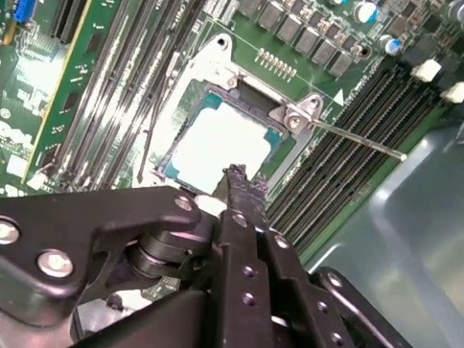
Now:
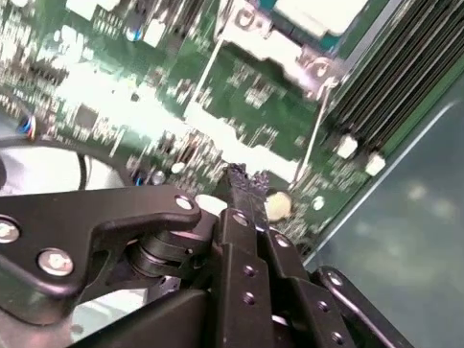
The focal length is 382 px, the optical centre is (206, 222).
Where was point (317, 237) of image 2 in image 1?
hidden
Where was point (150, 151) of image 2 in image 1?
hidden
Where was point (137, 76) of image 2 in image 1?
hidden
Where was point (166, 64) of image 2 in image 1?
hidden
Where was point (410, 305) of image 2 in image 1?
out of view
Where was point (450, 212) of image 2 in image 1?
hidden
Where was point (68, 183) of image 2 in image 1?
hidden
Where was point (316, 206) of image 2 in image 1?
hidden
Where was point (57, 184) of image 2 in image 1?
hidden
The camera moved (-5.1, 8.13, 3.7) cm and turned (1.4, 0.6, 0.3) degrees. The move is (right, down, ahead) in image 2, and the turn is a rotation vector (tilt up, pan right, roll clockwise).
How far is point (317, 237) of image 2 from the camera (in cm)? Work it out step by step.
Same point in image 1: hidden, so can't triangulate
Estimated depth ≈ 25.4 cm
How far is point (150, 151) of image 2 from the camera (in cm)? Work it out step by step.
Same point in image 1: hidden, so can't triangulate
Estimated depth ≈ 22.3 cm
